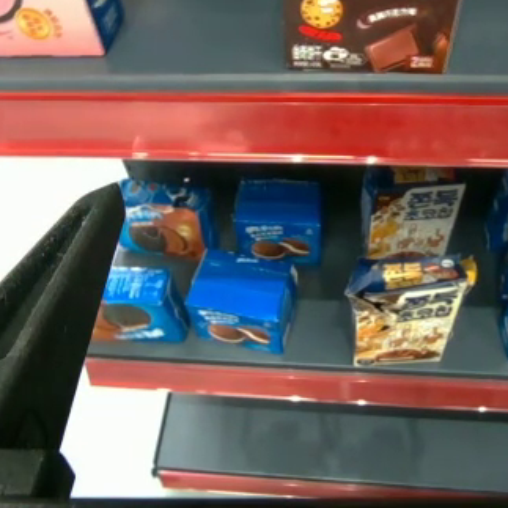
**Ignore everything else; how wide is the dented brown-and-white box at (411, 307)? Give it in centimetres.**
approximately 10.7 centimetres

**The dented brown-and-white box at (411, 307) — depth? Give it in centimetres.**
approximately 50.2 centimetres

